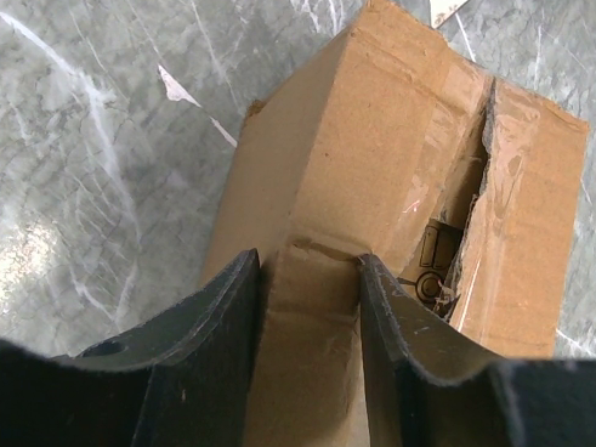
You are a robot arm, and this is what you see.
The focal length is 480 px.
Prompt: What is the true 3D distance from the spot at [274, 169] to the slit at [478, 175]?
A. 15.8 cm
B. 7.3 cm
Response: B

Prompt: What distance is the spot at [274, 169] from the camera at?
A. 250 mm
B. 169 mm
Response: B

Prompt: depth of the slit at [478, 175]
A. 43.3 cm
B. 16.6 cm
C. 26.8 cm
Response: B

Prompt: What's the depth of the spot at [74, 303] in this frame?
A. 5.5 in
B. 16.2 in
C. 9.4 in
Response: C

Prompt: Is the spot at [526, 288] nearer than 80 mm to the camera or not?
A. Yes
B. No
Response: B

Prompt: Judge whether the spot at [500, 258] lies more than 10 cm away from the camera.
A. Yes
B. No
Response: A

